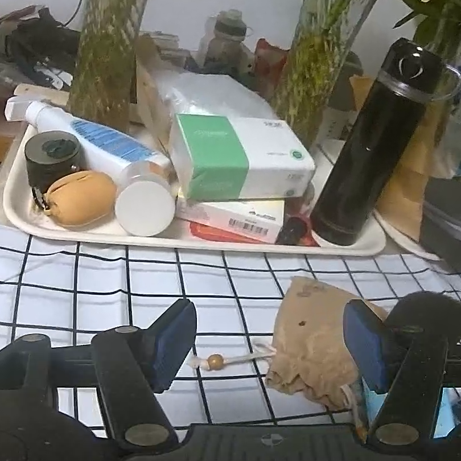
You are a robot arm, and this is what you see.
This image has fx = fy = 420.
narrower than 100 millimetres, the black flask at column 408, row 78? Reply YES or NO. YES
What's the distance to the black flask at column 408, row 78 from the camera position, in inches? The camera sees the black flask at column 408, row 78 at a depth of 14.9 inches.
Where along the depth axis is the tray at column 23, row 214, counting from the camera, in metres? The depth of the tray at column 23, row 214 is 0.332 metres.
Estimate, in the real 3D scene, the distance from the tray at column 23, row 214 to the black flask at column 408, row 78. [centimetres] Between the tray at column 23, row 214 and the black flask at column 408, row 78, the distance is 38.2 centimetres.
